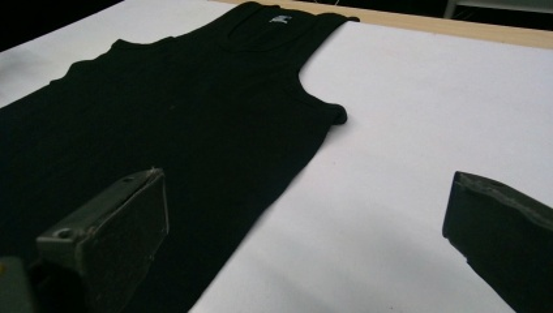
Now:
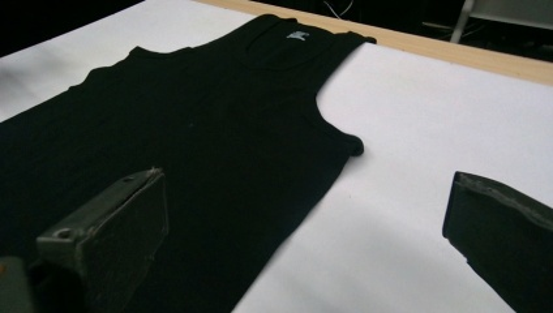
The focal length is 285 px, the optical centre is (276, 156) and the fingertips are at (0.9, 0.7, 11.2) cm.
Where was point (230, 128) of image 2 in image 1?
[211, 107]
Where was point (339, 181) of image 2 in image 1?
[323, 149]
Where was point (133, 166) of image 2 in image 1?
[114, 149]
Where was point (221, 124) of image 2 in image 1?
[202, 104]
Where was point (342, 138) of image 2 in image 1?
[324, 107]
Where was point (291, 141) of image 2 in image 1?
[273, 114]
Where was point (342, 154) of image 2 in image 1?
[324, 123]
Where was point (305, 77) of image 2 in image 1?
[288, 56]
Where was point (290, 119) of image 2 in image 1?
[272, 94]
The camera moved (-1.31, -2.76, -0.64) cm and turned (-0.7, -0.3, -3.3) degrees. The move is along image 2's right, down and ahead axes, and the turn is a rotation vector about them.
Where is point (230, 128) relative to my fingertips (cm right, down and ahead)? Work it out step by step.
Match in image 1: (211, 107)
Lens distortion: small
With the camera's turn undone = (211, 107) rotated by (0.7, 0.3, 3.3) degrees = (215, 100)
Parallax in y = 100 - 128 = -28 px
Pixels from centre = 100 - 156 = -56 px
Depth = (focal length * move down - pixels from centre * move ahead) / parallax = (285 * (-2.76) - (-56) * (-0.64)) / (-28) = (-786.6 - 35.84) / (-28) = -822.44 / (-28) = 29.4 cm
Right of the camera = (x - centre x) * depth / focal length = (230 - 276) * 29.4 / 285 = -4.7 cm
Down from the camera = (y - centre y) * depth / focal length = (128 - 156) * 29.4 / 285 = -2.9 cm
From the fingertips = (right, down, depth) - fingertips = (-4.7, -2.9, 29.4) - (0.9, 0.7, 11.2) = (-5.6, -3.6, 18.2) cm
Between the fingers? no
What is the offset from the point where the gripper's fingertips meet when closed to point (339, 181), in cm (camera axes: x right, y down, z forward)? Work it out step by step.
Match in image 1: (323, 149)
Lens distortion: small
With the camera's turn undone = (323, 149) rotated by (0.7, 0.3, 3.3) degrees = (325, 148)
Parallax in y = 148 - 181 = -33 px
Pixels from centre = 148 - 156 = -8 px
Depth = (focal length * move down - pixels from centre * move ahead) / parallax = (285 * (-2.76) - (-8) * (-0.64)) / (-33) = (-786.6 - 5.12) / (-33) = -791.72 / (-33) = 24.0 cm
Right of the camera = (x - centre x) * depth / focal length = (339 - 276) * 24.0 / 285 = 5.3 cm
Down from the camera = (y - centre y) * depth / focal length = (181 - 156) * 24.0 / 285 = 2.1 cm
From the fingertips = (right, down, depth) - fingertips = (5.3, 2.1, 24.0) - (0.9, 0.7, 11.2) = (4.4, 1.4, 12.8) cm
Between the fingers? no
